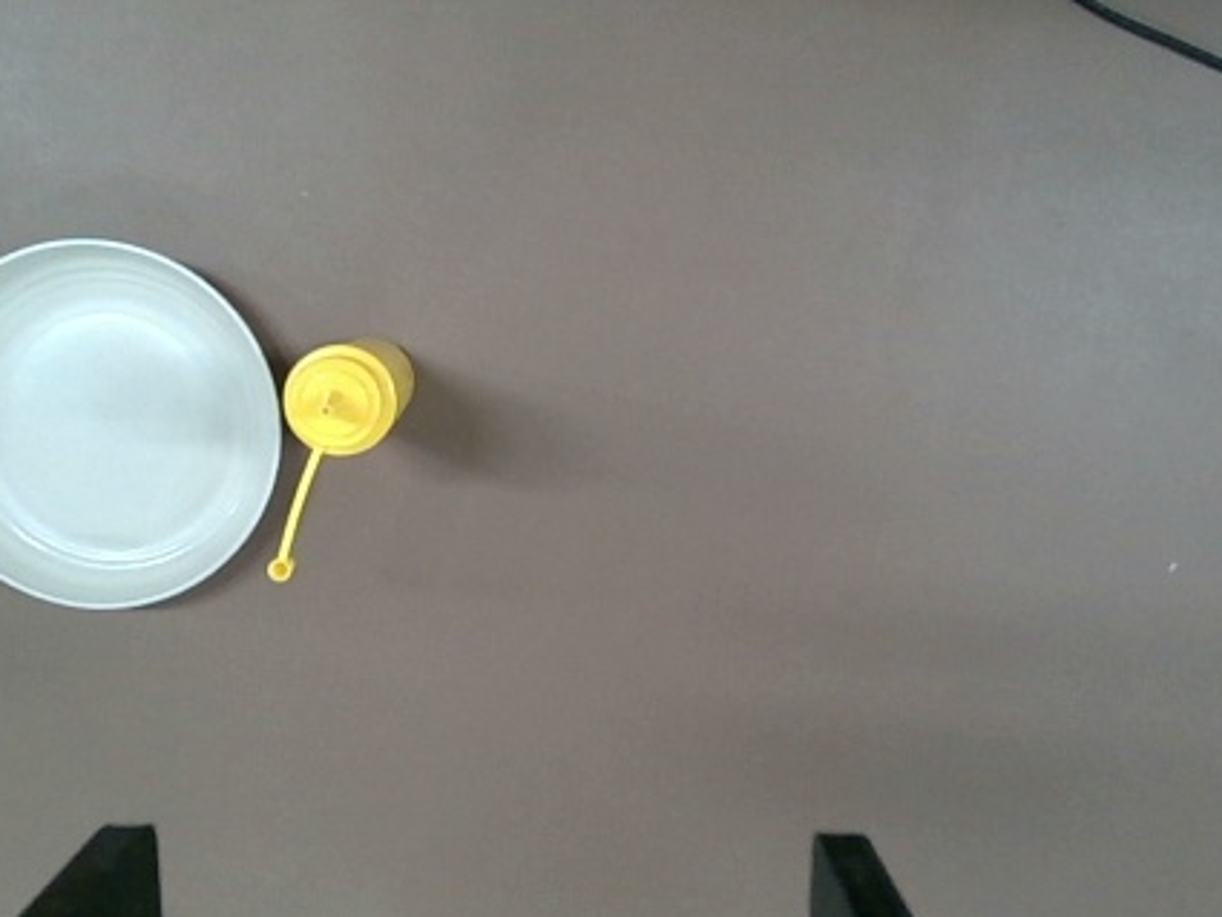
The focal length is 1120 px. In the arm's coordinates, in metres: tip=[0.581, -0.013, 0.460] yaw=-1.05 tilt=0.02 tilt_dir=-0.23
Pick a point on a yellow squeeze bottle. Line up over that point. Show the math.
Yellow squeeze bottle: at (346, 389)
Going straight down, the gripper lands at: (527, 479)
Error right in the picture ≈ -0.072 m
Error up in the picture ≈ 0.057 m
Picture right, in the arm's axes = (cos(yaw), sin(yaw)) = (cos(-1.05), sin(-1.05)) = (0.498, -0.867)
Picture up, in the arm's axes = (-sin(yaw), cos(yaw)) = (0.867, 0.498)
Move = error right × picture right + error up × picture up = -0.072 × (0.498, -0.867) + 0.057 × (0.867, 0.498) = (0.014, 0.091) m
Target = tip + move = (0.581, -0.013) + (0.014, 0.091) = (0.595, 0.078) m
Length of the move = √(0.014² + 0.091²) = 0.092 m
Lined up already (within 0.02 m)? 0.092 ≥ 0.02, so no
